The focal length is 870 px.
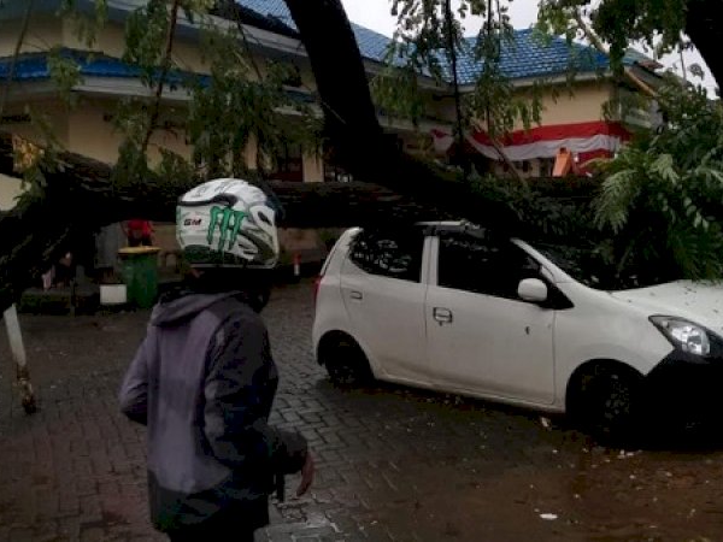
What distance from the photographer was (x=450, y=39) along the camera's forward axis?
730 centimetres

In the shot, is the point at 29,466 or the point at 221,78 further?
the point at 29,466

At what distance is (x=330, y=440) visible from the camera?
7130mm

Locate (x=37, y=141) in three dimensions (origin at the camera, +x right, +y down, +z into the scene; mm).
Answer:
(-1714, -687, 4677)

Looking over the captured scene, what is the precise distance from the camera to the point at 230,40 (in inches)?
225

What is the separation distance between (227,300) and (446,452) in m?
4.29

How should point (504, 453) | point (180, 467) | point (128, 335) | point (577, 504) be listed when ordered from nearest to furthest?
point (180, 467), point (577, 504), point (504, 453), point (128, 335)

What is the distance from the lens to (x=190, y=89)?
5.79 metres

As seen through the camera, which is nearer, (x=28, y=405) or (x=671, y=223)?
(x=671, y=223)

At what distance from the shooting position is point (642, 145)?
27.3ft

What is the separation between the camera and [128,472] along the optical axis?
6.55 m

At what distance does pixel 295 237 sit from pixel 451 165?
14.2m

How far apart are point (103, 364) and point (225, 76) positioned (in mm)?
6272

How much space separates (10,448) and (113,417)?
103 cm

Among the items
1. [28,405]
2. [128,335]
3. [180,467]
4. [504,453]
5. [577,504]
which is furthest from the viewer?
[128,335]

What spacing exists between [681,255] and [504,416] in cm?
202

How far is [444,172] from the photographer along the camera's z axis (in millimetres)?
6986

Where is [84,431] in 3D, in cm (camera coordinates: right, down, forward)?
(-243, 141, 774)

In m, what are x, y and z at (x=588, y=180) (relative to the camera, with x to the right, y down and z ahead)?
(2.19, -0.88, 8.28)

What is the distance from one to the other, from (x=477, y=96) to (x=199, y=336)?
17.8 feet

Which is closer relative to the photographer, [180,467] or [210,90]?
[180,467]

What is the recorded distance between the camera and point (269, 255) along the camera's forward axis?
2.84 metres

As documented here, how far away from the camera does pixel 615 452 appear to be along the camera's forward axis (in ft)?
21.1
